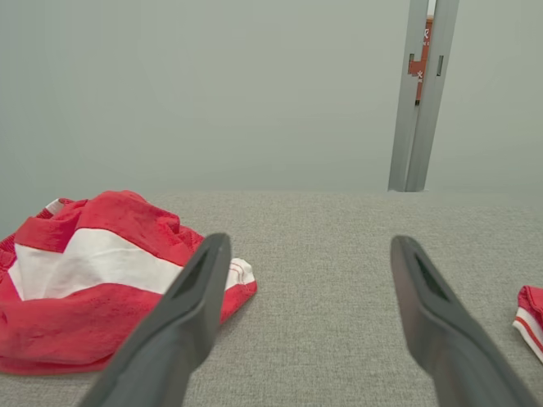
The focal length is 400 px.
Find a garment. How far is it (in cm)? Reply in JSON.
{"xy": [88, 262], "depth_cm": 23.5}
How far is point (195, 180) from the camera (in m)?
0.81
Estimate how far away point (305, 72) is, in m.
0.71
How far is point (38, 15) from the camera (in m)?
0.66
